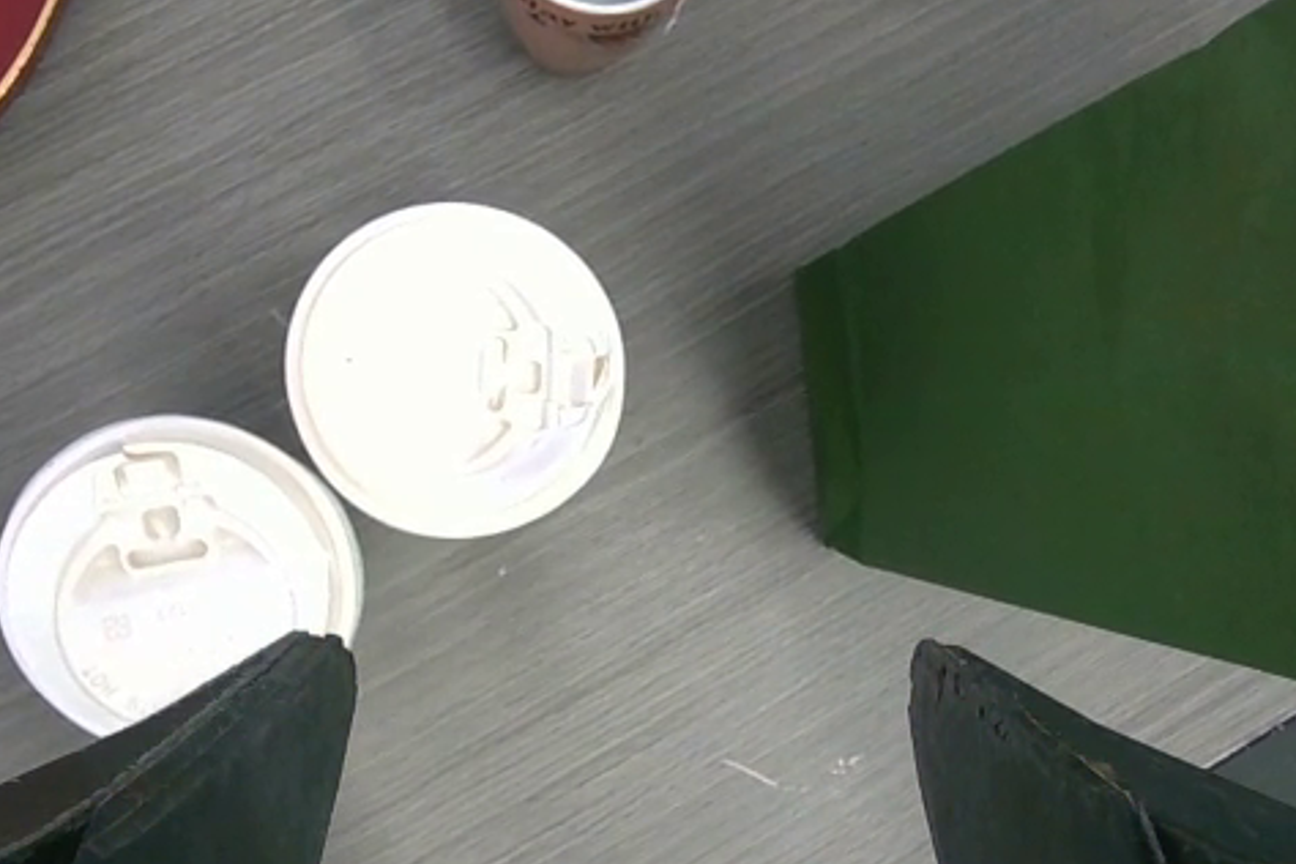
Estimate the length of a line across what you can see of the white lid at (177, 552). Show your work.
True span ≈ 8.5 cm
Edge pixels: (1, 620), (328, 495)
Apparent span = √((328 - 1)² + (620 - 495)²) = 350 px
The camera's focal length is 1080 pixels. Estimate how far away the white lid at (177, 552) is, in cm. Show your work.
Depth = focal length · true span / apparent span = 1080 · 8.5 / 350 = 26.2 cm
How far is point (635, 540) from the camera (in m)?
0.41
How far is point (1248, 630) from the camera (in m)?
0.19
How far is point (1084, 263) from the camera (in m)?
0.23
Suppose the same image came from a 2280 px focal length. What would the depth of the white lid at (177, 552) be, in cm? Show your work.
Depth = focal length · true span / apparent span = 2280 · 8.5 / 350 = 55.4 cm
